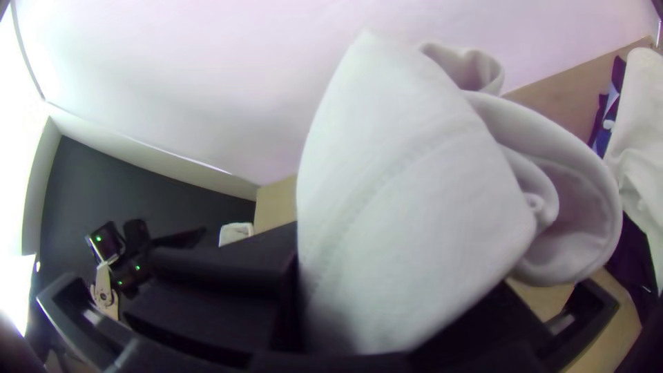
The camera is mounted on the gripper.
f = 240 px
How far from the camera would you say the surface at column 207, row 188 is in cm? Answer in JSON. Answer: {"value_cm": 155.2}
The surface at column 213, row 119 is how far from the camera in cm? Answer in JSON. Answer: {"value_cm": 66.2}
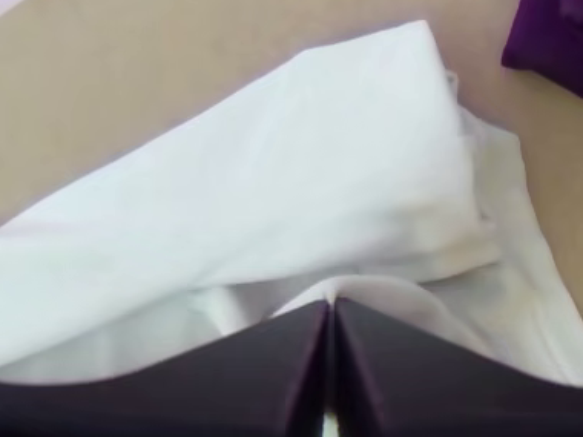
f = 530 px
How far from the camera would you say the surface at column 166, row 101 is in cm? Answer in JSON. Answer: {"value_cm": 29.5}
The surface at column 215, row 163 is how far from the camera in cm? Answer in JSON. Answer: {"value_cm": 25.0}
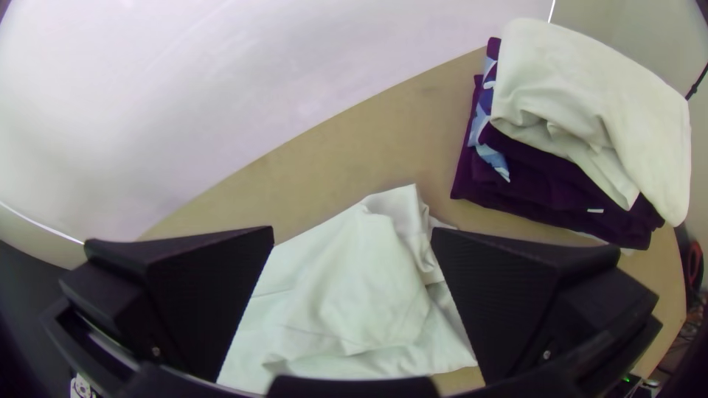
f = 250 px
How far from the camera would you say the surface at column 203, row 23 is in cm? Answer in JSON. Answer: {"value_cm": 29.1}
The surface at column 346, row 304 is how far from the camera in cm? Answer in JSON. Answer: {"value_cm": 25.9}
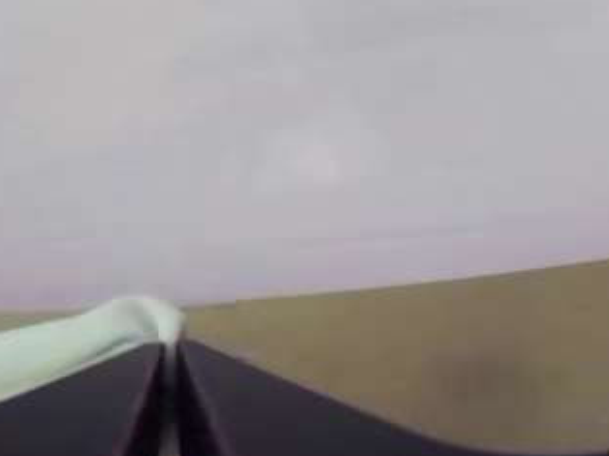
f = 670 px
How far from the camera would you say the surface at column 136, row 53 is in cm? Answer in JSON. Answer: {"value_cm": 30.7}
The surface at column 453, row 188 is how far from the camera in cm? Answer in JSON. Answer: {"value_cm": 38.0}
